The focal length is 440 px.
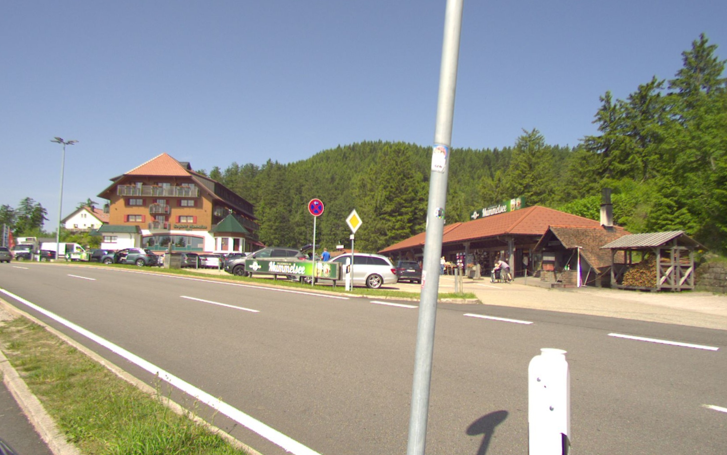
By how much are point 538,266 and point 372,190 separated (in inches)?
1812

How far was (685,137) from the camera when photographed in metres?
26.1

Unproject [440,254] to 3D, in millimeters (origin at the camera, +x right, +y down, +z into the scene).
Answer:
(7570, 2603, 43573)

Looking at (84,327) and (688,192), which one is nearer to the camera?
(84,327)

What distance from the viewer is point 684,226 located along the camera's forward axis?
79.8ft

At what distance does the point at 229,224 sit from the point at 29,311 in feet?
234

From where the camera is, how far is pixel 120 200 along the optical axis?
78953mm

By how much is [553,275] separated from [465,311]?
837 inches

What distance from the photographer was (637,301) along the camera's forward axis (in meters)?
17.8

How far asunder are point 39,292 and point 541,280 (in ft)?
91.5

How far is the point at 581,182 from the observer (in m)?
75.8

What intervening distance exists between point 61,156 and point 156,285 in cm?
3086

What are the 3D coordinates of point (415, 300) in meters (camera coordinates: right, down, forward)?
(1.48, 2.03, 12.67)

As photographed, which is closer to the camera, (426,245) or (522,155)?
(426,245)

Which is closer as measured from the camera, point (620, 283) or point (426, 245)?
point (620, 283)

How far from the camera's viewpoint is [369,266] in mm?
18521

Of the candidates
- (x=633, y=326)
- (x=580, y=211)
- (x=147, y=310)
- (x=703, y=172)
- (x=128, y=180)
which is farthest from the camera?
(x=128, y=180)

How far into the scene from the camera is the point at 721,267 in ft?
68.7

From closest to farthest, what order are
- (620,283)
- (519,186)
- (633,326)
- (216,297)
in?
(633,326)
(216,297)
(620,283)
(519,186)

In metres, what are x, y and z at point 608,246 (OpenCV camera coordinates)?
(13.12, 0.99, 23.84)

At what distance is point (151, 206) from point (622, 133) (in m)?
75.6

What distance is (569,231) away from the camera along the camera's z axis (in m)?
28.1

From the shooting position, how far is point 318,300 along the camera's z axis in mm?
12265
